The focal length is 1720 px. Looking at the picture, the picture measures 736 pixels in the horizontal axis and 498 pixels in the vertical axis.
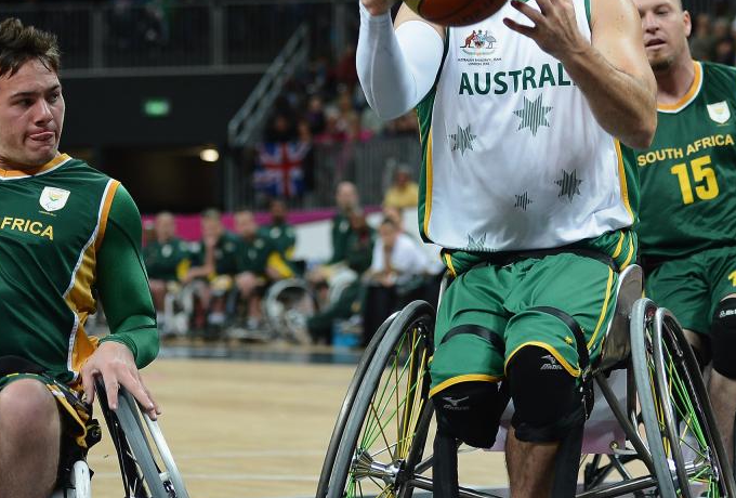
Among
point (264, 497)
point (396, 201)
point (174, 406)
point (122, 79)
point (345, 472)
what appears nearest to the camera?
point (345, 472)

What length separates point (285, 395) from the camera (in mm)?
12763

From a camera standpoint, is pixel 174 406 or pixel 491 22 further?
pixel 174 406

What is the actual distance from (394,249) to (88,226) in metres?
14.0

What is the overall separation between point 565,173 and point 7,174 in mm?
1414

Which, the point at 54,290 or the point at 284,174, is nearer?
the point at 54,290

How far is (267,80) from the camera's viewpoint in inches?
1032

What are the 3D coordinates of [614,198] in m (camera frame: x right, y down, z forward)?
(0.64, -0.13, 4.47)

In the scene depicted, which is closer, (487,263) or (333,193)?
(487,263)

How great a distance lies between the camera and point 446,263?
182 inches

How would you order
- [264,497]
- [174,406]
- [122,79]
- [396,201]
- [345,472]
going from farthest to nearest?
[122,79] → [396,201] → [174,406] → [264,497] → [345,472]

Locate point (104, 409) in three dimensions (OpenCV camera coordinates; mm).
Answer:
(-643, 392, 4218)

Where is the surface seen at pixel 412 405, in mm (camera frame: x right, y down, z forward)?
(119, 414, 4549)

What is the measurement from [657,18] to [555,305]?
2168mm

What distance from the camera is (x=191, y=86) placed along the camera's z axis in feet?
91.0

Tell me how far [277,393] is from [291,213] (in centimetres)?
956

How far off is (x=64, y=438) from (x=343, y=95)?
2054 centimetres

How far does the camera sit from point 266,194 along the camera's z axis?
75.9 ft

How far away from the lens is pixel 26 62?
4312 millimetres

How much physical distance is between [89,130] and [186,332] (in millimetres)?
7865

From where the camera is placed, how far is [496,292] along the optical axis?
4368 millimetres

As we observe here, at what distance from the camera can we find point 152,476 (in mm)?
3894

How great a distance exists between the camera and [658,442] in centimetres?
387
